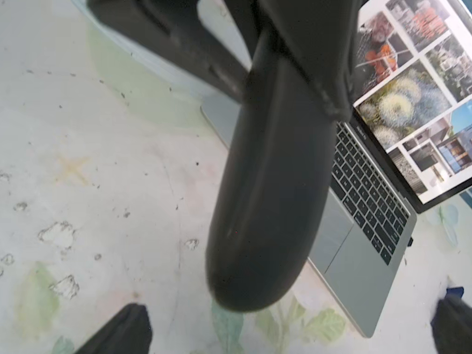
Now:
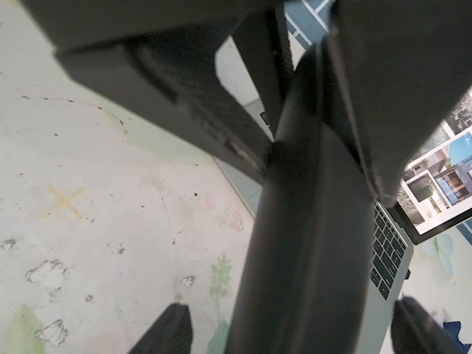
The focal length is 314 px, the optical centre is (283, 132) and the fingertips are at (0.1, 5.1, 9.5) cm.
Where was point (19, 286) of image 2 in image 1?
[33, 245]
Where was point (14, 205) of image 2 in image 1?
[24, 172]
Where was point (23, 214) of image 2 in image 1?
[33, 180]
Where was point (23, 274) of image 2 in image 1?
[35, 234]
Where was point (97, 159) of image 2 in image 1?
[101, 129]
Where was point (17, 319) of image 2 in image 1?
[32, 274]
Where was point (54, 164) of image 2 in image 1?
[60, 134]
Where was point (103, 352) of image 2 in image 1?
[112, 305]
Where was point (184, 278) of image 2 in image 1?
[188, 241]
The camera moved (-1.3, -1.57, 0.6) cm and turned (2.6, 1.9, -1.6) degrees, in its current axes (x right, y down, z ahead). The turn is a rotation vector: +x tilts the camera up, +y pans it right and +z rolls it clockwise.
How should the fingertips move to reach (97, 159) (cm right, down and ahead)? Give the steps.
In image 1: (101, 129)
Lens distortion: small, but non-square pixels can throw off triangulation
Depth ≈ 27.0 cm
Right of the camera ≈ -16.0 cm
Down from the camera ≈ 2.1 cm
Offset = (right, down, depth) - fingertips = (-16.0, 2.1, 27.0) - (0.1, 5.1, 9.5) = (-16.1, -3.0, 17.5) cm
Is that point where the fingertips would close? no
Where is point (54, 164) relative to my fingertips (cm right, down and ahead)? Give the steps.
In image 1: (60, 134)
Lens distortion: small, but non-square pixels can throw off triangulation
Depth ≈ 25.0 cm
Right of the camera ≈ -18.3 cm
Down from the camera ≈ 2.3 cm
Offset = (right, down, depth) - fingertips = (-18.3, 2.3, 25.0) - (0.1, 5.1, 9.5) = (-18.4, -2.8, 15.5) cm
Is that point where the fingertips would close? no
